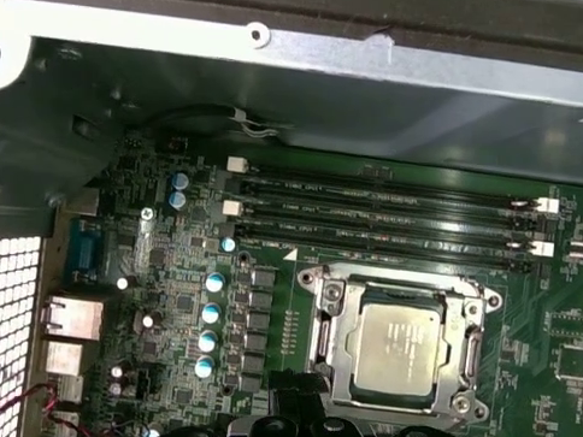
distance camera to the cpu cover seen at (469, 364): 237 millimeters
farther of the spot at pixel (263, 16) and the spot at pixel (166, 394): the spot at pixel (166, 394)
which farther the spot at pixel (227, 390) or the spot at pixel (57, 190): the spot at pixel (227, 390)
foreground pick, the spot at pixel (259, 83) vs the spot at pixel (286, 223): the spot at pixel (259, 83)
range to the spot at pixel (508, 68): 91 millimeters
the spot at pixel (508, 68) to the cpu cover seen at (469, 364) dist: 182 millimeters
